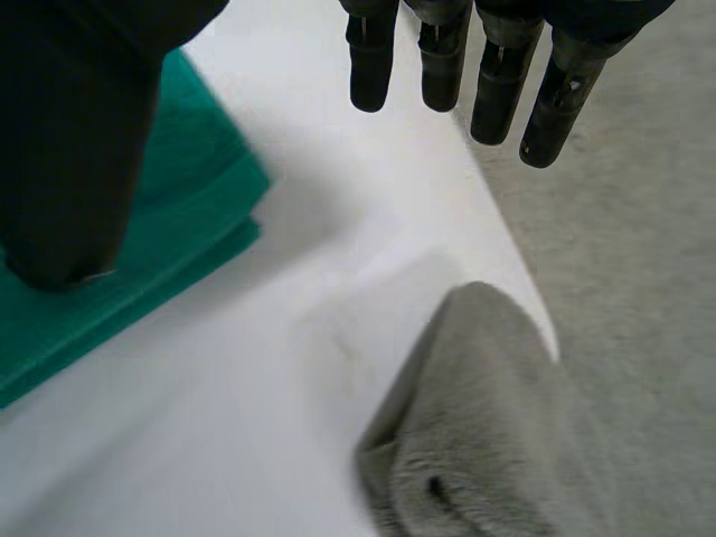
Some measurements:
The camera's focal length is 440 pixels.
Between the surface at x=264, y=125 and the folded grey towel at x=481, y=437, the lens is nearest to the folded grey towel at x=481, y=437.
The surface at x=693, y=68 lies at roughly 41.8 centimetres from the camera.
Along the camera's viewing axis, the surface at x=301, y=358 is 20.1 centimetres out.
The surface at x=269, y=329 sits 19.1 centimetres from the camera.
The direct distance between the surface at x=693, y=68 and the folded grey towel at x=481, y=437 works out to 43.6 centimetres.
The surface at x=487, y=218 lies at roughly 50.2 centimetres from the camera.
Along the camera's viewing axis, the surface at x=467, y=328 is 26.4 centimetres out.
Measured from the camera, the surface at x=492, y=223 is 51.2 centimetres away.
